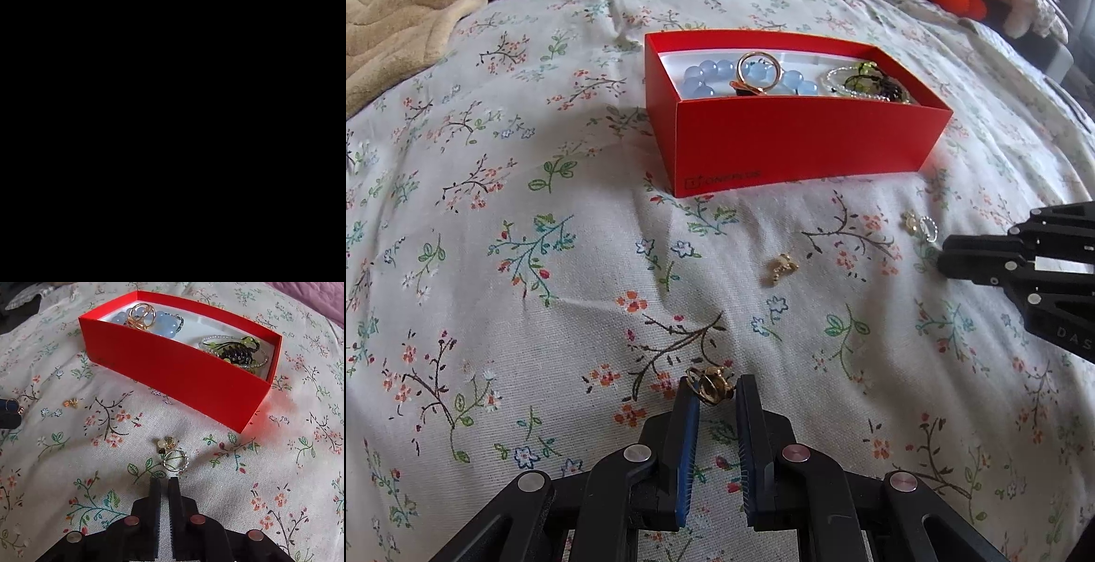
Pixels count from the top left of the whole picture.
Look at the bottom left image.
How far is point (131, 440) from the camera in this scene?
0.134 metres

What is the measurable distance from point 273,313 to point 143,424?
12.52 inches

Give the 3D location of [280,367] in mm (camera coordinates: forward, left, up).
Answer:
(197, -135, 70)

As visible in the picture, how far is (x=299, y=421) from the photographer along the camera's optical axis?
15.0 cm

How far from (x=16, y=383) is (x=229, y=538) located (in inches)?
10.00

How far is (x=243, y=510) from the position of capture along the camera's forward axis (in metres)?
0.105

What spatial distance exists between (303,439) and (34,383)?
0.276 m

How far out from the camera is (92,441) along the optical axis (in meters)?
0.132

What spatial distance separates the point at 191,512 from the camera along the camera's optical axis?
8.3 cm

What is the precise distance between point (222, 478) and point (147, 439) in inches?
2.39

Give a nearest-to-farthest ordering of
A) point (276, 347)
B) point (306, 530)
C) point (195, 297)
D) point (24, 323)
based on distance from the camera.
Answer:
point (306, 530) → point (276, 347) → point (195, 297) → point (24, 323)

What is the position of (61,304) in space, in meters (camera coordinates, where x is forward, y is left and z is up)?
(0.372, 0.300, 0.333)

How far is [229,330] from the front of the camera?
168mm

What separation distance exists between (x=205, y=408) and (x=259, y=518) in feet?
0.298

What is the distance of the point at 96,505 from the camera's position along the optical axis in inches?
4.21

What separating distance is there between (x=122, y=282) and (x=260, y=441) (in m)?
0.445

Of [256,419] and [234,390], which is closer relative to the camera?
[234,390]

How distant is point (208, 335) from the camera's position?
0.166 meters

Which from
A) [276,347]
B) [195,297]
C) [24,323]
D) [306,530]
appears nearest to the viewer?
[306,530]

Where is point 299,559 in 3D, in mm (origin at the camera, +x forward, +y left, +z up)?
(81, -93, -94)

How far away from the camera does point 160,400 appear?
0.155 metres

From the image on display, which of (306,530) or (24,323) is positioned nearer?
(306,530)

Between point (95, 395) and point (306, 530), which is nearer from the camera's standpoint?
point (306, 530)
